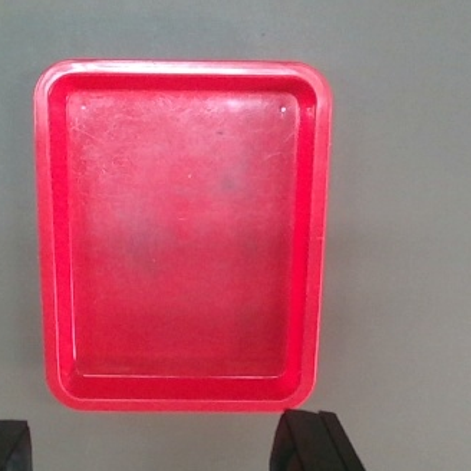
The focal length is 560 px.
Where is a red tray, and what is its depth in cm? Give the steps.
Pixel: (183, 171)
Endpoints: (183, 62), (183, 409)
Size in pixels = 409 - 62 = 347 px
Physical size ~ 32.9 cm
Depth = focal length * physical size / size in pixels = 560 * 32.9 / 347 = 53.1 cm
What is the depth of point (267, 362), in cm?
56.9
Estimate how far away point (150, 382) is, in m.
0.567
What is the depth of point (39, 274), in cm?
55.3
